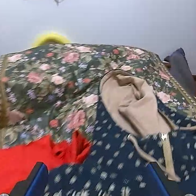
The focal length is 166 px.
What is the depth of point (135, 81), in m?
0.437
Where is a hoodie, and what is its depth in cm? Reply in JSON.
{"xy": [112, 191], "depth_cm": 23.7}
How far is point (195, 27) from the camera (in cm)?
126.4
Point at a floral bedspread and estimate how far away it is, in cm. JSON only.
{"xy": [53, 74], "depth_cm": 49.6}
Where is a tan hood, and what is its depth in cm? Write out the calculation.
Location: (131, 104)
Edges: (109, 115), (155, 94)
Apparent span = sqrt((155 - 109)**2 + (115 - 94)**2) = 51 px
Real span ~ 11.8 cm
Depth = focal length * real span / apparent span = 166 * 11.8 / 51 = 38.4 cm
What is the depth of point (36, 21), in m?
1.063
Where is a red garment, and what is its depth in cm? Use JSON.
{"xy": [21, 161], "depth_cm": 32.6}
